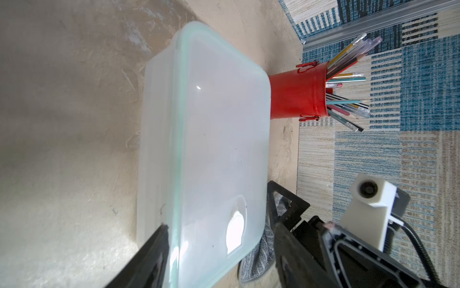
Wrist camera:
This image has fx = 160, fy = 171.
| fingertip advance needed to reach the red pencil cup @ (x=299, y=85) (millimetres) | 245 |
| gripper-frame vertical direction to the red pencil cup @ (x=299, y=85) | up |
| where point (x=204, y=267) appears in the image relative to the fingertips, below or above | below |
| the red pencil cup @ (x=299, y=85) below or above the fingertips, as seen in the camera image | above |
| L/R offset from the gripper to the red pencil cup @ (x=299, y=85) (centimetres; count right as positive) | 14 |
